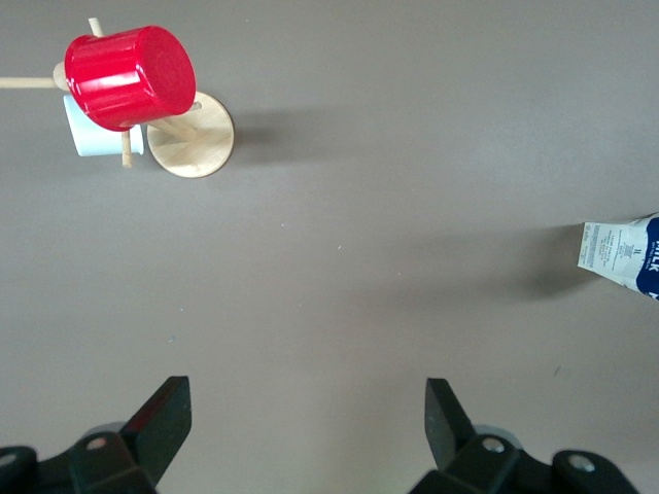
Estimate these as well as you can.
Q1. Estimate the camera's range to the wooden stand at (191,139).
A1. 0.582 m

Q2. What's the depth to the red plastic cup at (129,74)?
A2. 0.291 m

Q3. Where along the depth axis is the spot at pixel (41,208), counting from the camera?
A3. 0.603 m

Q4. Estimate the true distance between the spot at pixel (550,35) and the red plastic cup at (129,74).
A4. 0.583 m

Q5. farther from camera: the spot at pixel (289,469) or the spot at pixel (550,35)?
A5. The spot at pixel (289,469)

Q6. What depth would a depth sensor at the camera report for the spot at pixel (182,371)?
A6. 0.644 m

